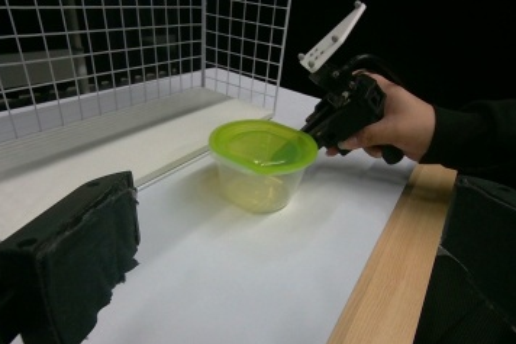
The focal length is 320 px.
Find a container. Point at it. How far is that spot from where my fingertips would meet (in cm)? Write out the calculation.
Where the fingertips would meet: at (287, 195), depth ≈ 11.4 cm
Container: at (264, 153), depth ≈ 35.8 cm
Forward = object depth − fingertip depth = 35.8 − 11.4 = 24.4 cm
Right of the fingertips ≈ -0.6 cm
Down from the fingertips ≈ -3.2 cm
Straight-line distance = √(forward² + right² + down²) = √(24.4² + (-0.6)² + (-3.2)²) = 24.6 cm
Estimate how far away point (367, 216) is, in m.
0.331
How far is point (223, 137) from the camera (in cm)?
33.0
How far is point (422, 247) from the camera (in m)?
0.331
